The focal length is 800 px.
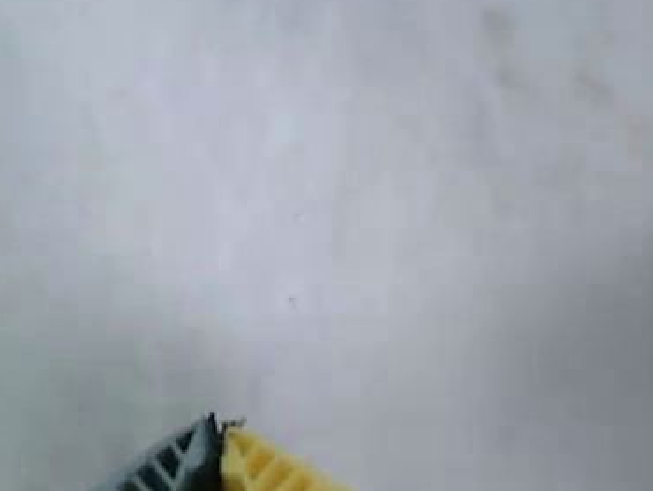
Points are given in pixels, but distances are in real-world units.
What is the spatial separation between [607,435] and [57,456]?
0.120 meters

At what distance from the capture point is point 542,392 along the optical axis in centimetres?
17.2

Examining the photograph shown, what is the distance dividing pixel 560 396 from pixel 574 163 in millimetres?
53

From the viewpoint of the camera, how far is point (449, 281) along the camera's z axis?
179 mm

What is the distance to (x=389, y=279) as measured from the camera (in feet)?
0.591

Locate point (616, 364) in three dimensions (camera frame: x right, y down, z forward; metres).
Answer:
(0.062, 0.026, 0.173)

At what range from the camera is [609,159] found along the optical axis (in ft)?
0.615

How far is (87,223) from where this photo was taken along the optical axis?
19.5 centimetres

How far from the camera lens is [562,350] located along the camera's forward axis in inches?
6.86

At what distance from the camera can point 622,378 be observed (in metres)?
0.172

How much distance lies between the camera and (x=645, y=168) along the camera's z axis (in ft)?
0.611

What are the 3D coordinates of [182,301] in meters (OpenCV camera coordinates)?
(-0.034, 0.013, 0.186)

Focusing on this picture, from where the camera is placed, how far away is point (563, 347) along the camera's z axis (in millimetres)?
175

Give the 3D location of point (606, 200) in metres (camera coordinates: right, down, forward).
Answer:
(0.062, -0.010, 0.184)
